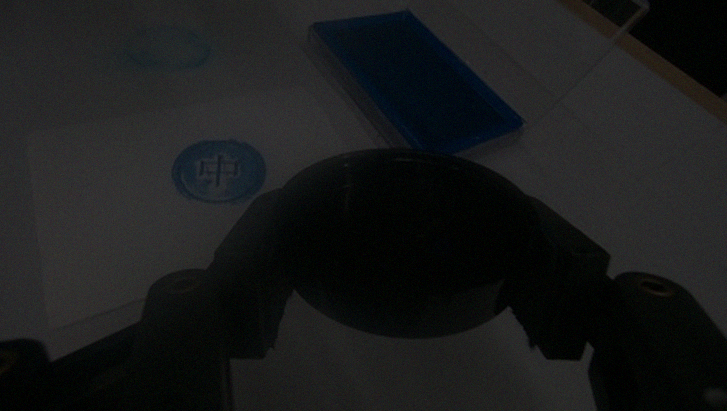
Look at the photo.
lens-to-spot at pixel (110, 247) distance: 6.1 in
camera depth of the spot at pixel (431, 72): 9.8 in
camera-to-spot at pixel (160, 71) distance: 8.7 in
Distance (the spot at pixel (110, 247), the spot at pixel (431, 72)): 8.2 in
